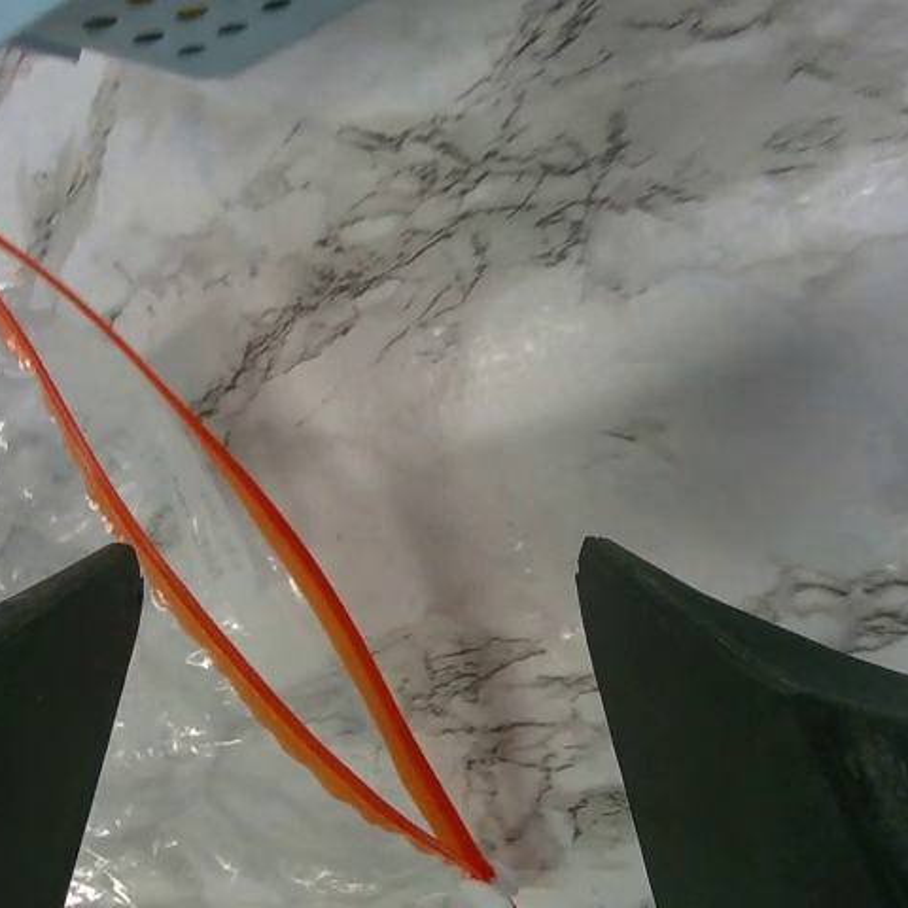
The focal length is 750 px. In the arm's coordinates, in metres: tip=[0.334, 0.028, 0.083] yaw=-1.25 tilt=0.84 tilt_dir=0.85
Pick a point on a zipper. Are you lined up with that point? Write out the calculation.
Zipper: pixel (303, 566)
Going straight down, the gripper lands at: (487, 489)
Offset right in the image: about -0.064 m
Offset up in the image: about -0.033 m
Image right, in the arm's axes = (cos(yaw), sin(yaw)) = (cos(-1.25), sin(-1.25)) = (0.315, -0.949)
Image up, in the arm's axes = (-sin(yaw), cos(yaw)) = (0.949, 0.315)
Move = offset right * image right + offset up * image up = -0.064 * (0.315, -0.949) + (-0.033) * (0.949, 0.315) = (-0.051, 0.050) m
New position = tip + move = (0.334, 0.028) + (-0.051, 0.050) = (0.283, 0.078) m
Distance to move = sqrt((-0.051)^2 + 0.050^2) = 0.071 m
Lined up (within 0.02 m)? 0.071 >= 0.02, so no
